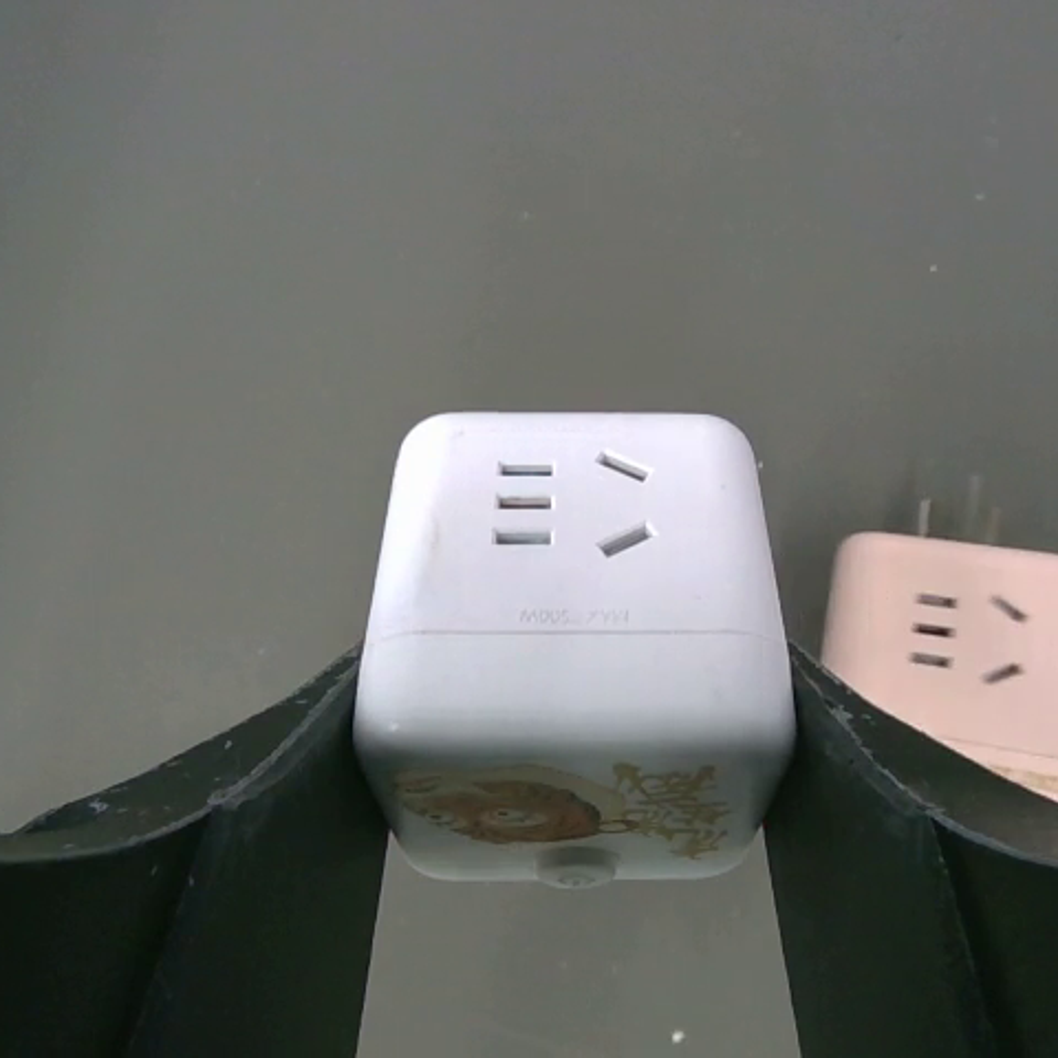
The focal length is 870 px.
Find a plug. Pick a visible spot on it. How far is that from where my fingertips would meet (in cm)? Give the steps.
Where the fingertips would meet: at (582, 654), depth ≈ 14.9 cm
Plug: at (576, 710), depth ≈ 10.3 cm
Ahead = object depth - fingertip depth = 10.3 - 14.9 = -4.6 cm
Right of the fingertips ≈ 0.0 cm
Down from the fingertips ≈ 0.1 cm
Total distance = sqrt(ahead^2 + right^2 + down^2) = sqrt((-4.6)^2 + 0.0^2 + 0.1^2) = 4.6 cm
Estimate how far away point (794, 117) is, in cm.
28.3
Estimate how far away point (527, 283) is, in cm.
28.9
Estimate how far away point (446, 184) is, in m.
0.306
